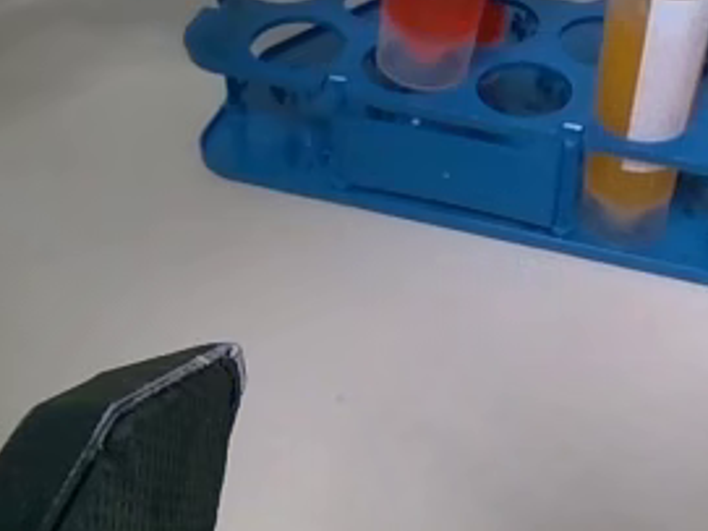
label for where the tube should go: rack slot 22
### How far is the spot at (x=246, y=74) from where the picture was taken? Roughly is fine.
roughly 12 inches

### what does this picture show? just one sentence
a blue plastic rack holding tubes sits on a pale surface, with a dark fabric-like gripper finger poking in at the lower left.

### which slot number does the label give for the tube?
slot 22

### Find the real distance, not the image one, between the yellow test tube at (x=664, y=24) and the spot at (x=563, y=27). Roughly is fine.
roughly 3 inches

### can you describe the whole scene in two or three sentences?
a blue rack with round holes runs along the top of the view, holding a tube with orange-yellow contents and a white label, plus a clear and red item near the middle. the pale surface in front of it is mostly empty. a dark, pointed gripper finger with a lighter edge comes in from the bottom left.

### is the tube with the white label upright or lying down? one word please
upright

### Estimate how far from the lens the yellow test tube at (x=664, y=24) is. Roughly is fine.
roughly 10 inches

